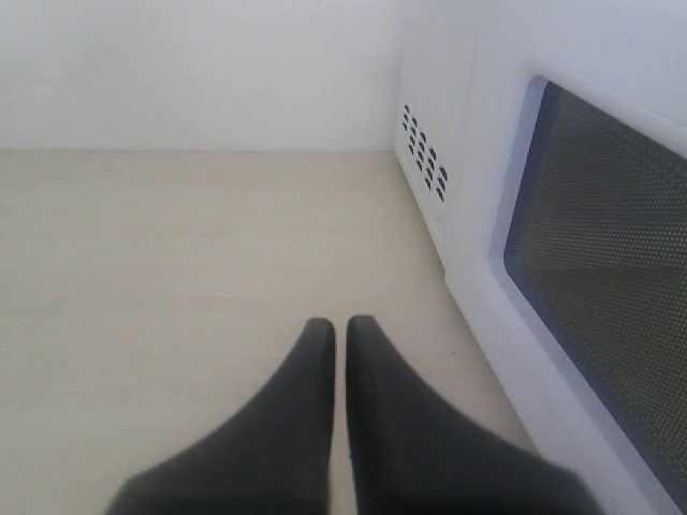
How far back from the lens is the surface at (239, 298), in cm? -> Approximately 42cm
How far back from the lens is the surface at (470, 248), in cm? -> Approximately 39cm
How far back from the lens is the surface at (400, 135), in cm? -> Approximately 61cm
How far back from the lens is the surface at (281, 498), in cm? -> Approximately 5cm
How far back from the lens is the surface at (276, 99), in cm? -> Approximately 63cm
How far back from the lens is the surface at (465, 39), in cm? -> Approximately 40cm
